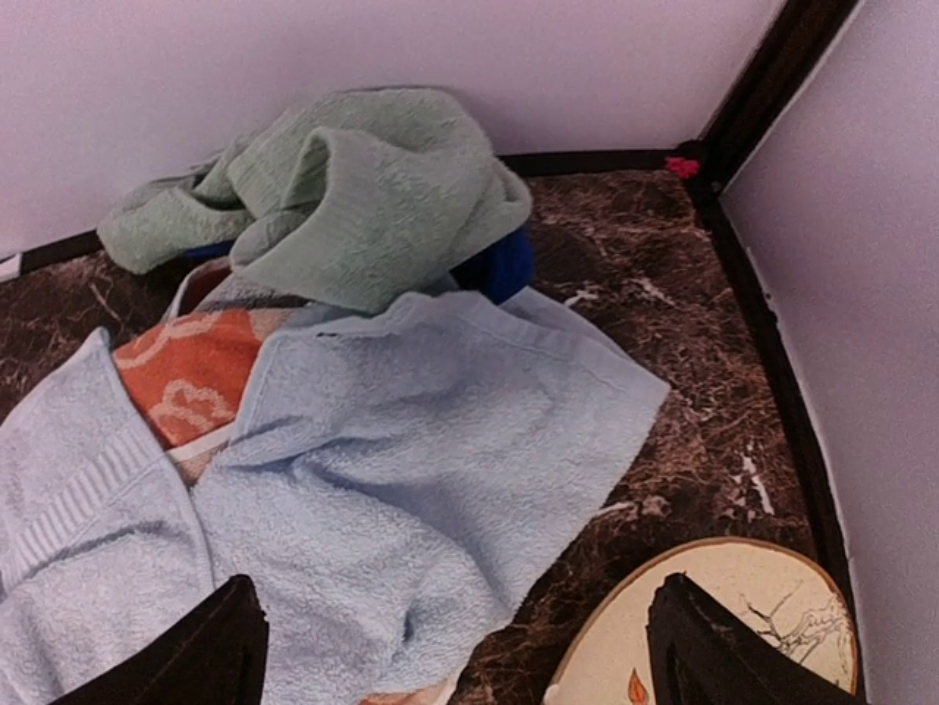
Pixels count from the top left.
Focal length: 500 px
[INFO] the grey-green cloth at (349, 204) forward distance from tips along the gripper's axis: 0.081 meters
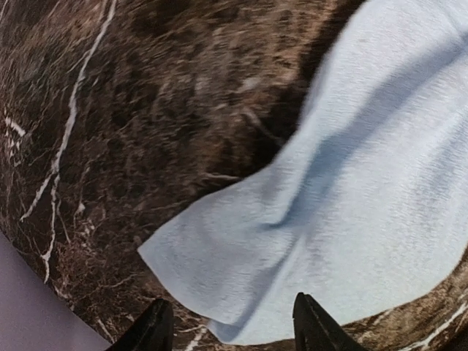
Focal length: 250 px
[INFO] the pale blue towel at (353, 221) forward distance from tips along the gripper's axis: 0.046 meters
